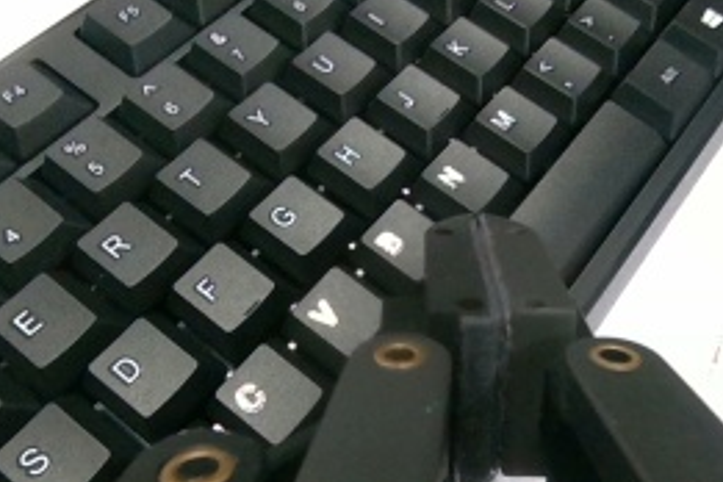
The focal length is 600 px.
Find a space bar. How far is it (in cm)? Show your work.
Location: (594, 170)
Edge pixels: (554, 165), (619, 211)
Span in the image = √((619 - 554)² + (211 - 165)²) = 80 px
Physical span ≈ 1.7 cm
Distance = focal length × physical span / span in the image = 600 × 1.7 / 80 = 12.8 cm
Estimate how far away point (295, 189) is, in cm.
11.4
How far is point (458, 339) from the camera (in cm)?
7.8
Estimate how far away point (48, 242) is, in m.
0.11
